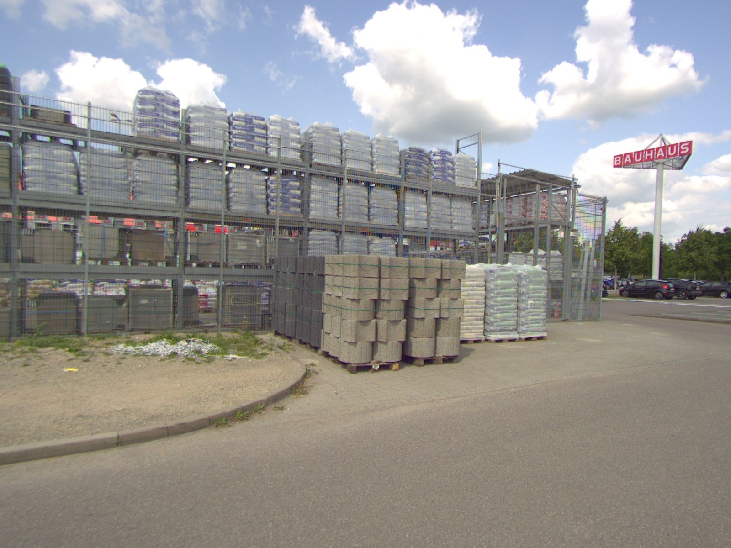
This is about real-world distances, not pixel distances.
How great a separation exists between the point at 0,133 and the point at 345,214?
721 centimetres

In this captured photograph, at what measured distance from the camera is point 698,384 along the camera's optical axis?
248 inches

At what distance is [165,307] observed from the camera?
9285 mm

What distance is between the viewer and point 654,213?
7000cm

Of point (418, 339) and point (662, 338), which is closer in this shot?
point (418, 339)

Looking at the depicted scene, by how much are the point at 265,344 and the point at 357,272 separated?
7.35ft

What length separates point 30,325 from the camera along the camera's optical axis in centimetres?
707

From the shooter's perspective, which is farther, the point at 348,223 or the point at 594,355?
the point at 348,223

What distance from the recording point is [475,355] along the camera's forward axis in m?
7.85

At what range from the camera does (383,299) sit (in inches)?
260

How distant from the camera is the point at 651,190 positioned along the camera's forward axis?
2770 inches

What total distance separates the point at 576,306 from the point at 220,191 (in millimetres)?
12204

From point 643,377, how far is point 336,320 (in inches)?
180

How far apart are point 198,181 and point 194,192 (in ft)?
0.80

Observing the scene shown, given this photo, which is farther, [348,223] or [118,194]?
[348,223]

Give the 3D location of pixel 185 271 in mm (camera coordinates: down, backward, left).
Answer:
(-46, -9468, 3793)

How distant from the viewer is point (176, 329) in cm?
886

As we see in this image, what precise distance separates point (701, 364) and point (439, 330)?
4688mm

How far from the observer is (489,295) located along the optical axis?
9.71 m

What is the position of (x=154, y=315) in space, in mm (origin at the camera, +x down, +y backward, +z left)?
(816, -9197, 4337)

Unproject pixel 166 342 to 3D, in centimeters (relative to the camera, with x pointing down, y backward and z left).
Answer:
(107, -728, 322)

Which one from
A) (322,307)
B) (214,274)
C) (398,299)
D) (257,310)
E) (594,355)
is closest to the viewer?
(398,299)

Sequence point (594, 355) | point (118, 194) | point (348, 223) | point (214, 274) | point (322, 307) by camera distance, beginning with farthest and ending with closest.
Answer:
point (348, 223) → point (214, 274) → point (118, 194) → point (594, 355) → point (322, 307)
